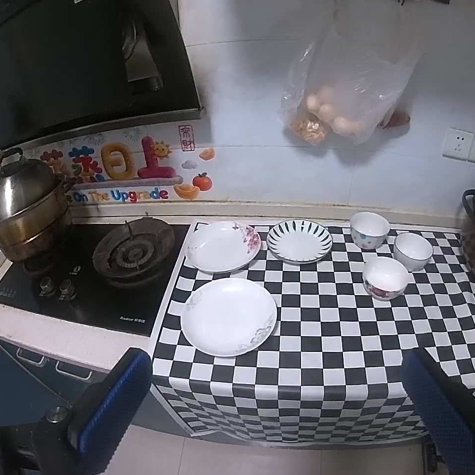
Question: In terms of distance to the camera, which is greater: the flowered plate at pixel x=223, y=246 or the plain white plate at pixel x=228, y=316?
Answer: the flowered plate

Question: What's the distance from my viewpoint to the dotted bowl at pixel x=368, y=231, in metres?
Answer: 0.809 m

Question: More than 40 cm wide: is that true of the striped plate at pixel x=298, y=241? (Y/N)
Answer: N

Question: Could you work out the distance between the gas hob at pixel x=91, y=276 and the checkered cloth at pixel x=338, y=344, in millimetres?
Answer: 675 mm

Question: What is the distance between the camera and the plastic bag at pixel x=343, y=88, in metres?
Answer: 0.595 m

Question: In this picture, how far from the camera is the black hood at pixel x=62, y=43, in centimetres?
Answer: 38.3 cm

